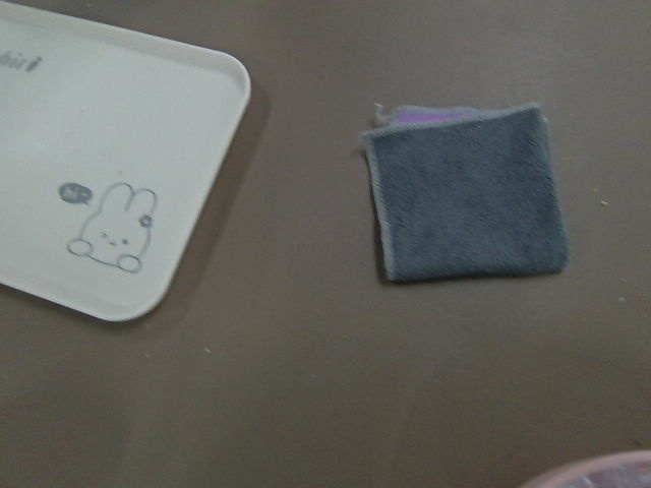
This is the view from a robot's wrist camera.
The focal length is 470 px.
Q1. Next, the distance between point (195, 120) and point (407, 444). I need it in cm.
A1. 27.9cm.

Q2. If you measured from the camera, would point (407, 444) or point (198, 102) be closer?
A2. Point (407, 444).

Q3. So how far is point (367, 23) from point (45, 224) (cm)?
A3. 29.6cm.

